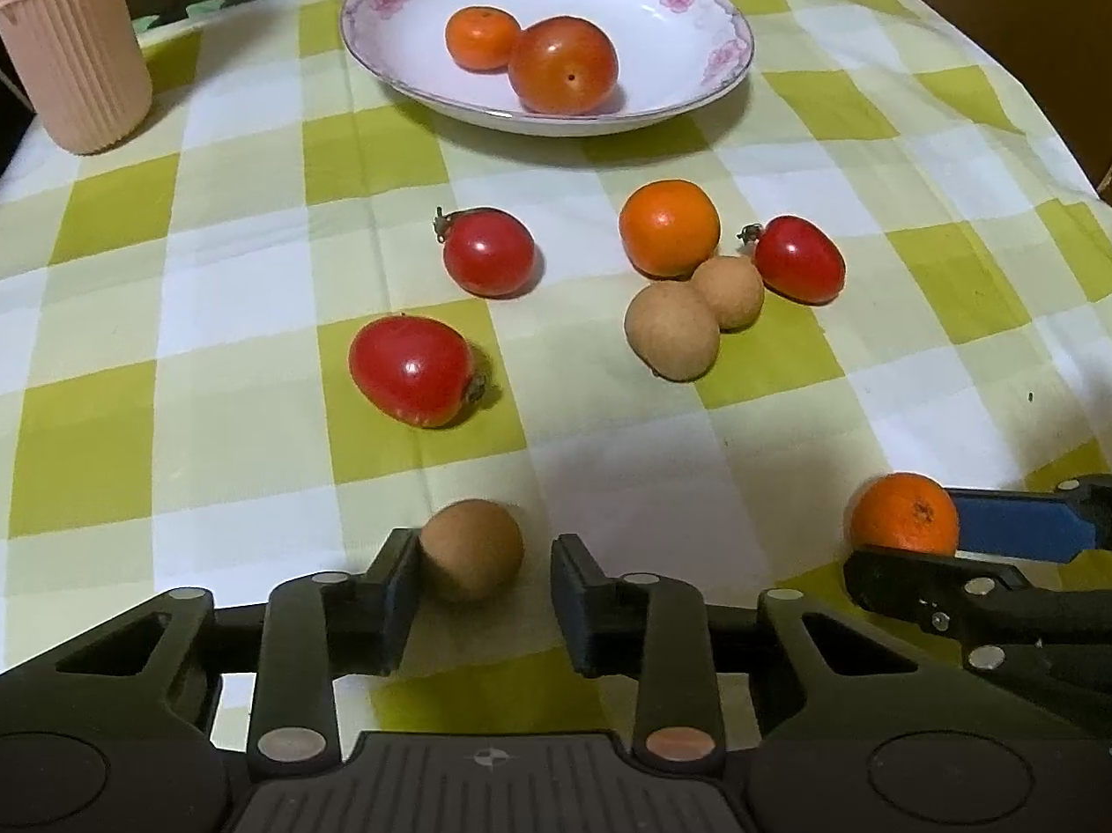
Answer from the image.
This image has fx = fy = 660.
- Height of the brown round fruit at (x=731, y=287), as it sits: 2 cm
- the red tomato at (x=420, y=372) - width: 3 cm
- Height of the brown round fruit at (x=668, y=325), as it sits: 2 cm
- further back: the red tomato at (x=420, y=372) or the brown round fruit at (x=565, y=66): the brown round fruit
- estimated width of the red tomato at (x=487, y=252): 3 cm
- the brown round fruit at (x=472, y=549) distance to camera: 15 cm
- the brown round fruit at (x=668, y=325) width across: 3 cm
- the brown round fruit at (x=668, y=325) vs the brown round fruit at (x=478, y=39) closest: the brown round fruit at (x=668, y=325)
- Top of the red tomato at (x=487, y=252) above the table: 2 cm
